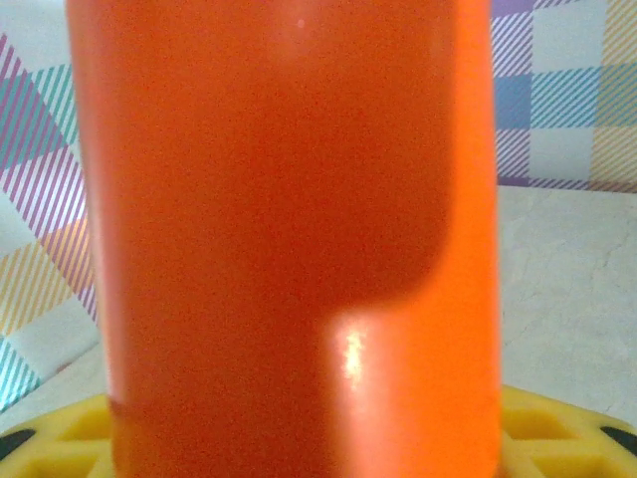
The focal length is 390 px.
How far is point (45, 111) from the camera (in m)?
0.471
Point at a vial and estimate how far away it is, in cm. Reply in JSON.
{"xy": [290, 239], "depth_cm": 4.6}
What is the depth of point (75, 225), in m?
0.512
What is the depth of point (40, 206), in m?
0.480
